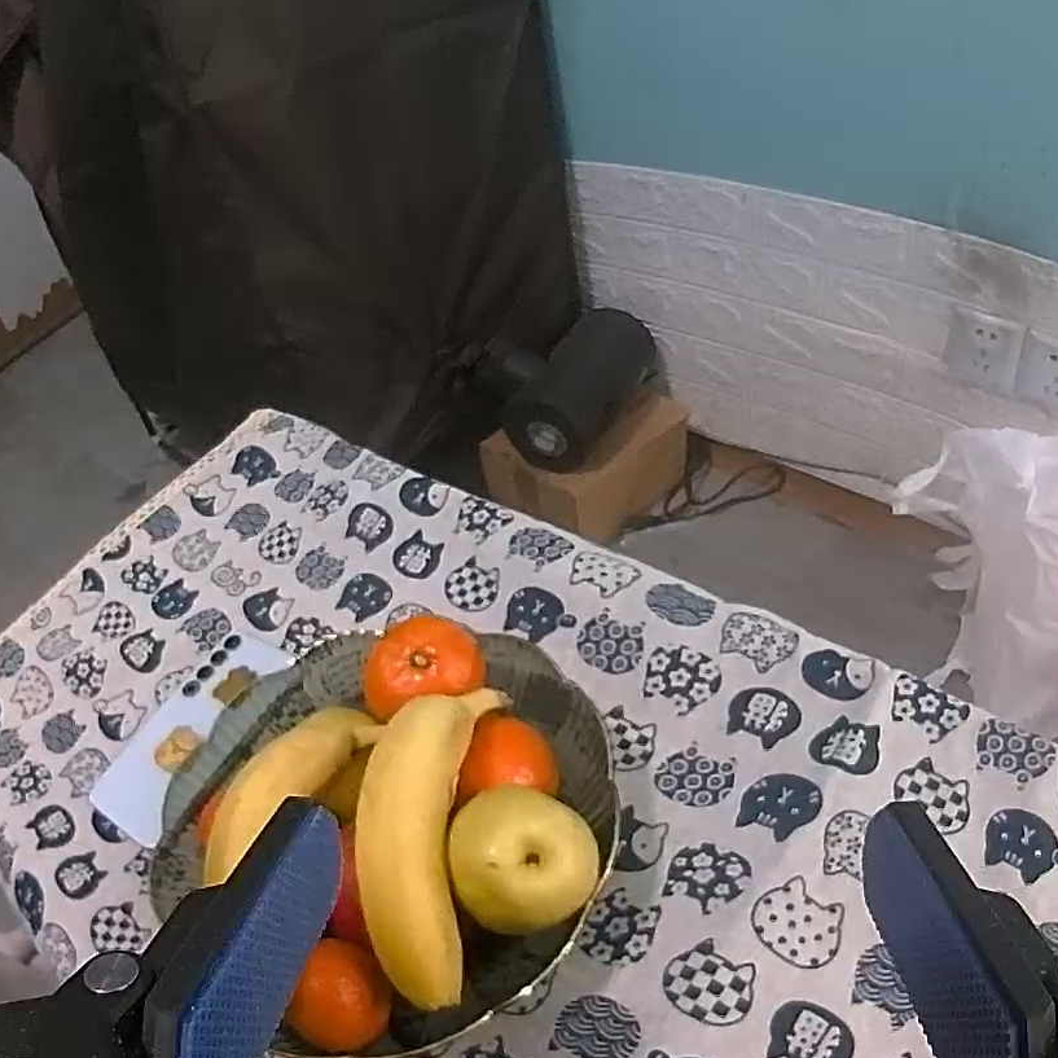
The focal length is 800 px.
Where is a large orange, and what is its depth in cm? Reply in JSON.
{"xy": [425, 653], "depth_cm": 38.7}
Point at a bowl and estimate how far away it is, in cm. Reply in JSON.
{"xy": [504, 969], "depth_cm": 30.5}
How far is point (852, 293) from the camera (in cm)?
80.9
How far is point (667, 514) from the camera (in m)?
1.06
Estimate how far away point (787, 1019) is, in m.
0.30
